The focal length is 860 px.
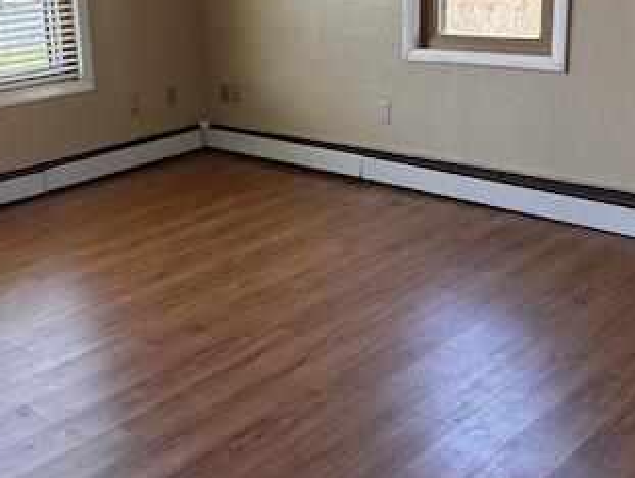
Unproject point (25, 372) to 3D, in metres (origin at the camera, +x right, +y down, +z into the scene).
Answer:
(-1.02, 0.47, 2.99)

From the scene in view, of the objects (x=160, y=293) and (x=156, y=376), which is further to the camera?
(x=160, y=293)

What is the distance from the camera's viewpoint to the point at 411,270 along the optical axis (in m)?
3.86

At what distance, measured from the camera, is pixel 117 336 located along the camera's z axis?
10.7 ft

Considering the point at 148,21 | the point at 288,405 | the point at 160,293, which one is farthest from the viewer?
the point at 148,21

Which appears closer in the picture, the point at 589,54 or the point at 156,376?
the point at 156,376

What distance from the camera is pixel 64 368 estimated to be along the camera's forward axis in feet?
9.90

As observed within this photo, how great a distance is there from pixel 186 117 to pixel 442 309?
2.89 metres

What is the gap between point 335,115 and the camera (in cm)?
523

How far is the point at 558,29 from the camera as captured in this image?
4.21 m

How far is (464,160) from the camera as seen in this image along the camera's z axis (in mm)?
4754

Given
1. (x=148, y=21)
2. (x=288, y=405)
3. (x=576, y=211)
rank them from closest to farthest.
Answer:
(x=288, y=405)
(x=576, y=211)
(x=148, y=21)

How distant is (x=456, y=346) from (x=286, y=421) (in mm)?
773

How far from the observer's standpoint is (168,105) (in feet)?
18.5

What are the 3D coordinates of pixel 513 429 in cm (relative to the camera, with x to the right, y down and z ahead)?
(56, 55, 273)

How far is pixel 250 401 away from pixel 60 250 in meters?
1.69

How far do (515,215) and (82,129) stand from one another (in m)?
2.55

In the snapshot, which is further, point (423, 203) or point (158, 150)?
point (158, 150)

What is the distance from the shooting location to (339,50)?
5.08 metres

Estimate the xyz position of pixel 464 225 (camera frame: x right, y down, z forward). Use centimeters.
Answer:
(70, -7, 438)

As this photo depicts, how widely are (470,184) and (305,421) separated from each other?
227cm

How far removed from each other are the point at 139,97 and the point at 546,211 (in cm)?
257

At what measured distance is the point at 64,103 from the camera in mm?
5001
